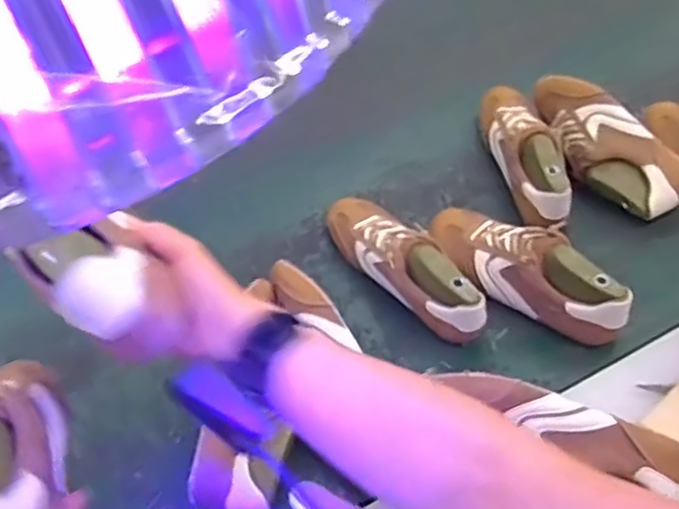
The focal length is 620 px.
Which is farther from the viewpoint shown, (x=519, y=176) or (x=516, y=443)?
(x=519, y=176)

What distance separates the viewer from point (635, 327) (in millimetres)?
804

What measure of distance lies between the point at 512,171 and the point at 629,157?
15.5 cm

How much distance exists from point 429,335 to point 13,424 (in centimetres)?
50.6

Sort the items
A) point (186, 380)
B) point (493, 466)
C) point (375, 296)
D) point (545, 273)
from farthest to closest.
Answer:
point (375, 296) > point (545, 273) > point (186, 380) > point (493, 466)

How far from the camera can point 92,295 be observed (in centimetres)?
37.9

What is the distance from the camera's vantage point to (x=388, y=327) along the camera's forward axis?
0.797m

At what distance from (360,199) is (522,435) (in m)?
0.543

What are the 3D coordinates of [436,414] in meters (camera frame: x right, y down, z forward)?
(0.057, 0.094, 0.366)

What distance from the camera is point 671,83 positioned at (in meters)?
1.429

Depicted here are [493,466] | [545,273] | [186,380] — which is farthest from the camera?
[545,273]

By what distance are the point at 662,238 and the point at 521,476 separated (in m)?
0.640

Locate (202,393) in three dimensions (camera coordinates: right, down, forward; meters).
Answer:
(-0.088, 0.090, 0.397)

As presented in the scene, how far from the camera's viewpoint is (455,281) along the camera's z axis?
2.388 feet

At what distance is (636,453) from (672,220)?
428 mm

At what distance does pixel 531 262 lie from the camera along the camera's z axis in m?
0.743

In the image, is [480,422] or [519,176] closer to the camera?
[480,422]

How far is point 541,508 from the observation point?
332 millimetres

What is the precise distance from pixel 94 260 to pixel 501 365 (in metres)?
0.529

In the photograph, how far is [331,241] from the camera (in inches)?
34.29

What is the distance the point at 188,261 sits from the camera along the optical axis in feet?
1.499

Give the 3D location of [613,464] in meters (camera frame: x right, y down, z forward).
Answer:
(0.243, 0.187, 0.563)

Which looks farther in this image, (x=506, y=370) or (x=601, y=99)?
(x=601, y=99)
